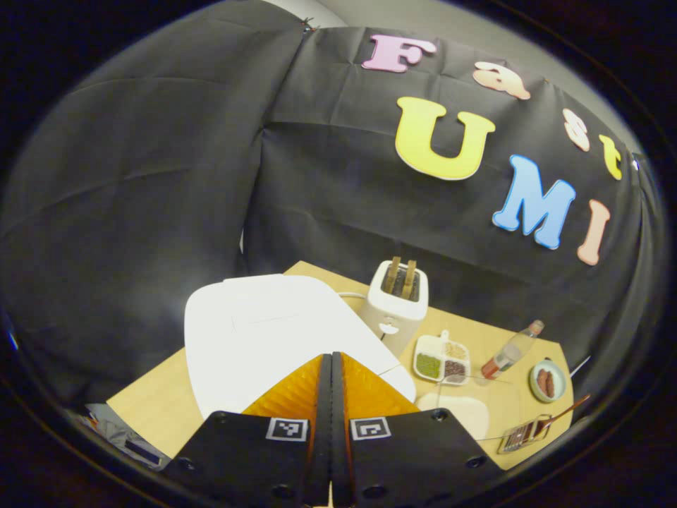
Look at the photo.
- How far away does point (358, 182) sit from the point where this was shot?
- About 772 mm.
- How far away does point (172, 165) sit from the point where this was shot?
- About 526 mm.
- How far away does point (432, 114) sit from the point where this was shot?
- About 604 mm.
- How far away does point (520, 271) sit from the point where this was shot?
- About 692 mm.
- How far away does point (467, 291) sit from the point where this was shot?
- About 802 mm.
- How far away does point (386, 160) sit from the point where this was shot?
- About 716 mm.
